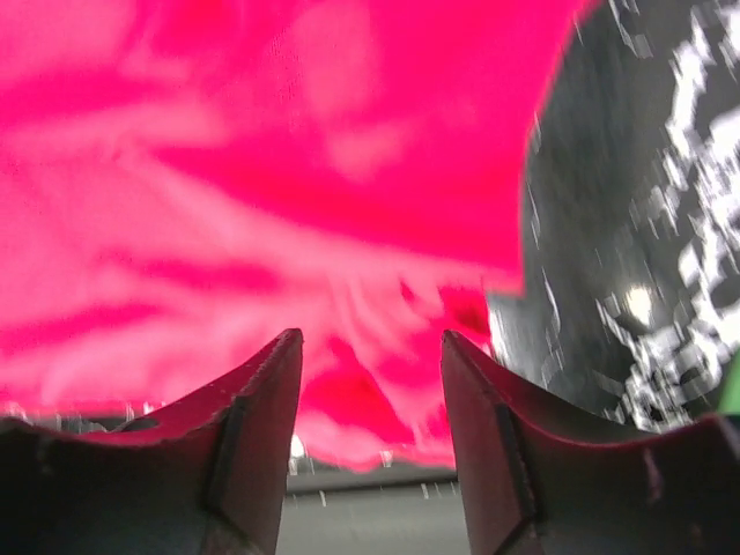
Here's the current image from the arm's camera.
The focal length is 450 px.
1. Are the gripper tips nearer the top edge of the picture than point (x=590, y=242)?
no
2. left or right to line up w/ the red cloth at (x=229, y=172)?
left
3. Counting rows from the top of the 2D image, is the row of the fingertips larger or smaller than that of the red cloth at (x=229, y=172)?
larger
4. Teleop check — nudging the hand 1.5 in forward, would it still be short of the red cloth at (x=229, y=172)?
yes
